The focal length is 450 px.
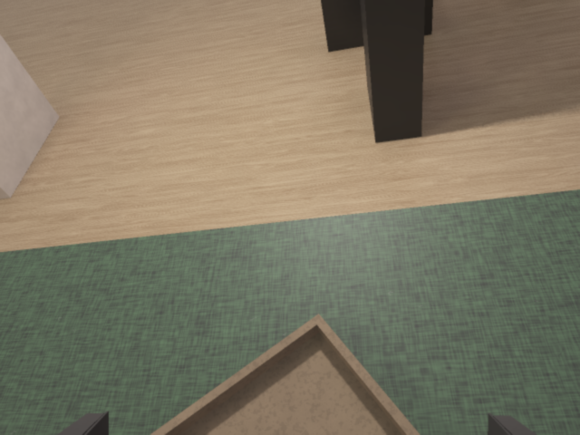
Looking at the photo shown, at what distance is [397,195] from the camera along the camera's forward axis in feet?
4.492

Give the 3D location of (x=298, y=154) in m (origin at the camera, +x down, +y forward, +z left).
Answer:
(-0.224, 1.586, -0.031)

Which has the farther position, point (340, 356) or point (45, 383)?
point (45, 383)

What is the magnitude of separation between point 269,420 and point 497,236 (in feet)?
0.828

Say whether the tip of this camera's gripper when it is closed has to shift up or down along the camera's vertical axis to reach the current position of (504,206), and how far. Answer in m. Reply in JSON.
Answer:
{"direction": "up", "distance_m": 0.067}

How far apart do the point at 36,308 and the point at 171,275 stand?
145 millimetres

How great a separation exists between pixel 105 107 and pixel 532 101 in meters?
1.784

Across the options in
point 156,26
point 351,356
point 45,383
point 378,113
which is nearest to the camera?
point 351,356

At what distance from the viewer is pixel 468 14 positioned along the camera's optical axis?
197.2 centimetres

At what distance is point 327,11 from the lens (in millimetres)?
1859

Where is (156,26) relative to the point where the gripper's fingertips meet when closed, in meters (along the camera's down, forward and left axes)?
(-1.157, 2.447, 0.773)

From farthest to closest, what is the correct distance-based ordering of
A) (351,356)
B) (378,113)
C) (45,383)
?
(378,113)
(45,383)
(351,356)

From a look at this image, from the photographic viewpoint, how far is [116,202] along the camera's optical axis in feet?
5.302

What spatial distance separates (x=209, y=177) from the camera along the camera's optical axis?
1.603 m

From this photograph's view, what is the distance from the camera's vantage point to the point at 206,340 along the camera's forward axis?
15.47 inches

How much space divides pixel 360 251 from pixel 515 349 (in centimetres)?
15.0

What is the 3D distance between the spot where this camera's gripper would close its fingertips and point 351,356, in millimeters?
228

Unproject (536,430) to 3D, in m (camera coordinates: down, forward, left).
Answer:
(0.142, 0.298, -0.165)

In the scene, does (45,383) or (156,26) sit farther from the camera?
(156,26)

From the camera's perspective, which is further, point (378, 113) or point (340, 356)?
point (378, 113)

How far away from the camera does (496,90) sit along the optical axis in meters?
1.598

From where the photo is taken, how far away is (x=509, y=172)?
1338 mm

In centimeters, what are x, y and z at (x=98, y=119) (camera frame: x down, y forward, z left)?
(-44.7, 202.5, 87.1)

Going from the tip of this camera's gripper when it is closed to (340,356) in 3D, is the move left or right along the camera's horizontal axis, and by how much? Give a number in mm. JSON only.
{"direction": "right", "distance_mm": 38}

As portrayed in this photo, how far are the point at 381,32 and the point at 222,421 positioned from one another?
1.165 meters

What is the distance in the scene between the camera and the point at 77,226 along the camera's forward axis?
1575 millimetres

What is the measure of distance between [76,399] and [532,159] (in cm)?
137.7
